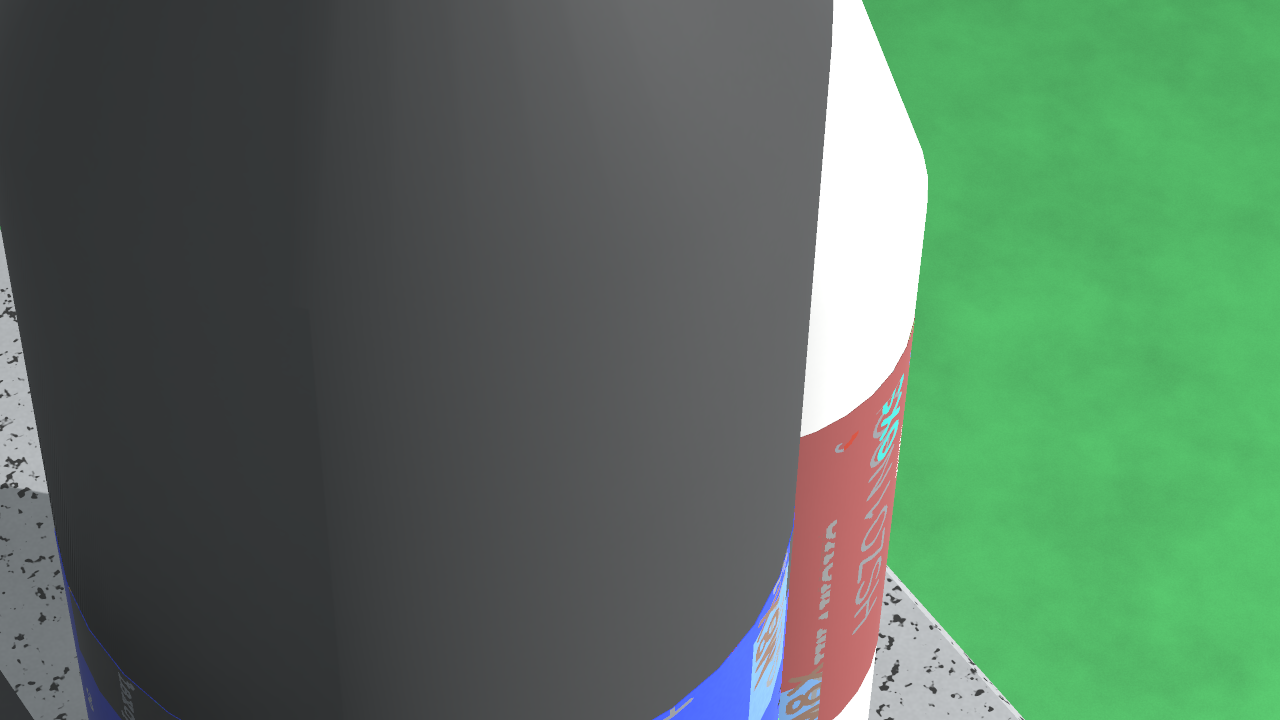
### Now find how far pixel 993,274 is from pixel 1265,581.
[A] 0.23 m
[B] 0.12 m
A

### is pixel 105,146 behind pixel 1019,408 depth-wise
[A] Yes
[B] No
B

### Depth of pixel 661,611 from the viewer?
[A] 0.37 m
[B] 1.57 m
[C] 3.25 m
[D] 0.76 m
A

